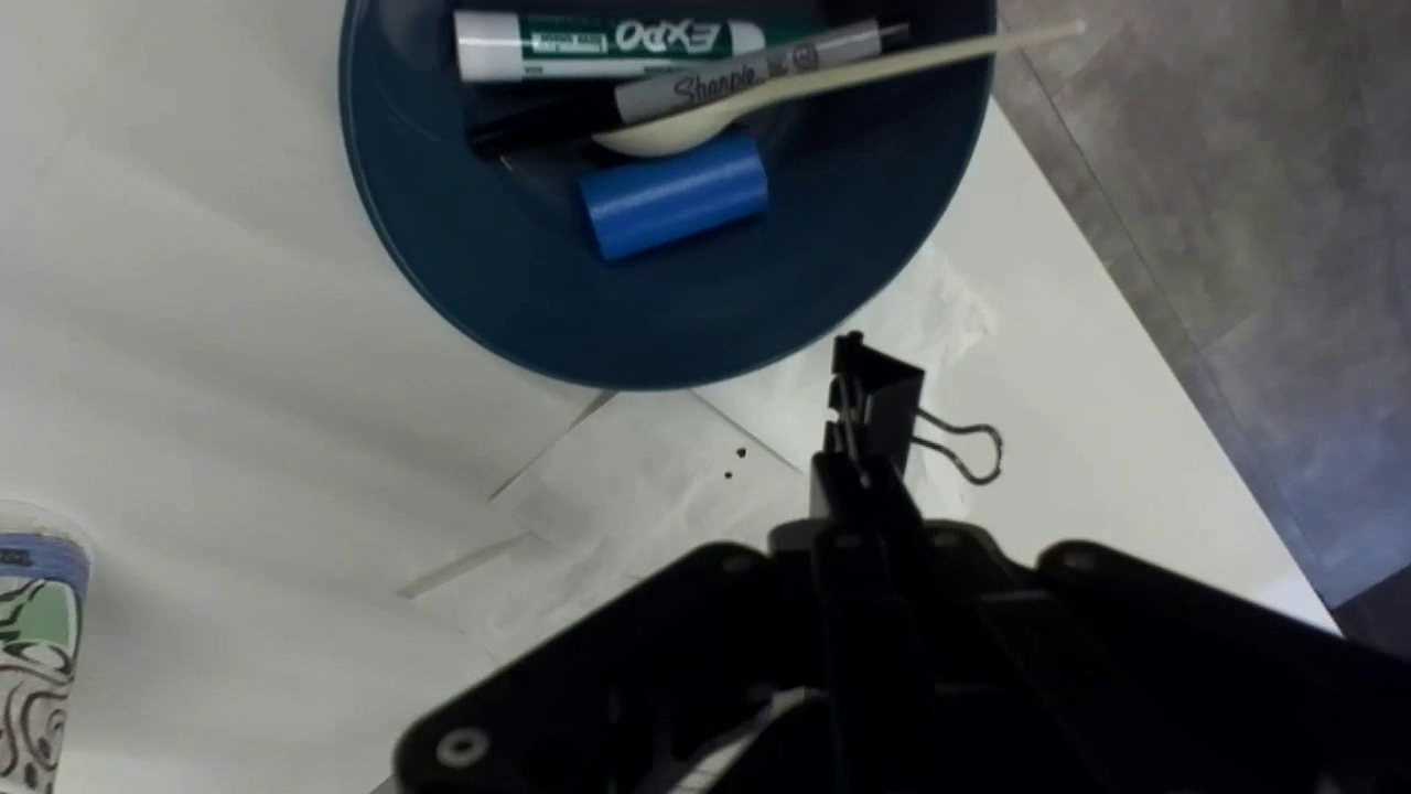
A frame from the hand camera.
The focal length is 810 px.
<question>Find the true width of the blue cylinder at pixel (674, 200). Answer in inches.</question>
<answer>1.1 in, roughly.</answer>
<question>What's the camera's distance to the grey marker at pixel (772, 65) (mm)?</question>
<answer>Depth: 242 mm.</answer>
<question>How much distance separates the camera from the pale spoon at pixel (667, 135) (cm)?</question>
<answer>25.2 cm or so.</answer>
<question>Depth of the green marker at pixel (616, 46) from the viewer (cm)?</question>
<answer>Its depth is about 24.0 cm.</answer>
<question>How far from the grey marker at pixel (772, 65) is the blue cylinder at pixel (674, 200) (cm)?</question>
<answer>Just about 5.3 cm.</answer>
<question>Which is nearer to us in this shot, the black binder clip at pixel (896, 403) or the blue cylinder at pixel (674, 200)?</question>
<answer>The black binder clip is closer.</answer>
